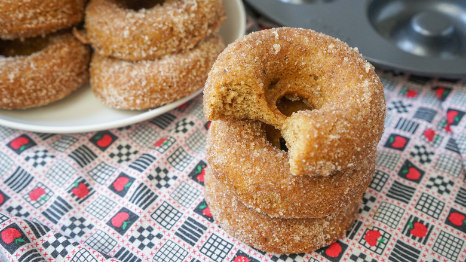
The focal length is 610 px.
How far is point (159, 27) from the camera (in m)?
0.335
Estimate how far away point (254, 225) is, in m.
0.291
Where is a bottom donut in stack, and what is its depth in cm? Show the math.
Pixel: (275, 227)
Endpoints: (210, 210), (343, 235)
Span in the image = sqrt((343 - 210)**2 + (235 - 210)**2) = 135 px
Physical span ~ 6.5 cm
Depth = focal length * physical span / span in the image = 610 * 6.5 / 135 = 29.4 cm
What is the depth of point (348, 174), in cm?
27.2
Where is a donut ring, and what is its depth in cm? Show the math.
Pixel: (307, 81)
Endpoints: (218, 58), (381, 131)
Span in the image = sqrt((381 - 218)**2 + (131 - 58)**2) = 179 px
Physical span ~ 7.7 cm
Depth = focal length * physical span / span in the image = 610 * 7.7 / 179 = 26.2 cm
